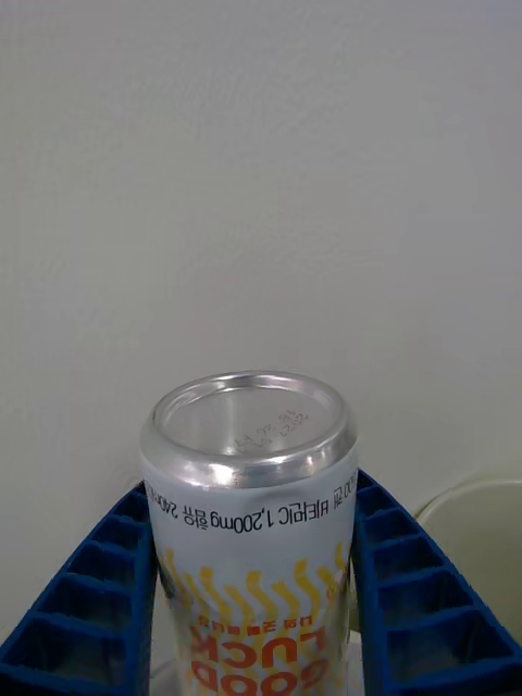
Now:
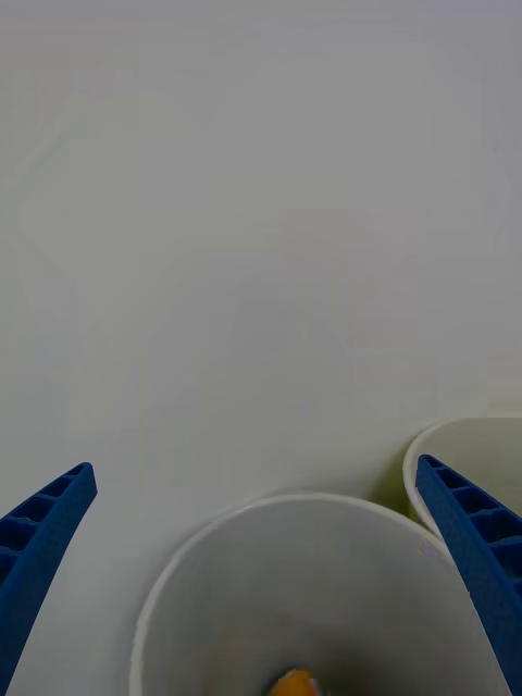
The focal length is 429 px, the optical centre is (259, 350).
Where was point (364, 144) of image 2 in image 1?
[330, 167]
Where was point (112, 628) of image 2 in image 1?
out of view
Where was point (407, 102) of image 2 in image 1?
[386, 107]
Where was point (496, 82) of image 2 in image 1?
[501, 74]
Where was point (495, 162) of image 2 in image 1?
[501, 179]
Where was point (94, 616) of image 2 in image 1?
out of view
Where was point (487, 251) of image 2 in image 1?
[494, 290]
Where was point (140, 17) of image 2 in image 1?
out of view
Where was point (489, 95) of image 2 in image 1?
[493, 92]
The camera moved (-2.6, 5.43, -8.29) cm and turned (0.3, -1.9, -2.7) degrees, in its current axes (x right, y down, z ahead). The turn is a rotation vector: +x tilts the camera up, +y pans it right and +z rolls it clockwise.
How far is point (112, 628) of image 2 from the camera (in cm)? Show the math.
In image 1: out of view, so can't triangulate
Depth ≈ 31.3 cm
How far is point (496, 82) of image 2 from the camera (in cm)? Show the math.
In image 1: (501, 74)
Lens distortion: small
Without the rotation = (501, 74) rotated by (-0.3, 1.9, 2.7) degrees = (532, 84)
Disparity in x = 532 - 496 = 36 px
Pixels from centre = 532 - 259 = 273 px
Depth = (focal length * move right - pixels from centre * move ahead) / disparity = (429 * (-2.6) - 273 * (-8.29)) / 36 = (-1115.4 - (-2263.17)) / 36 = 1147.77 / 36 = 31.9 cm
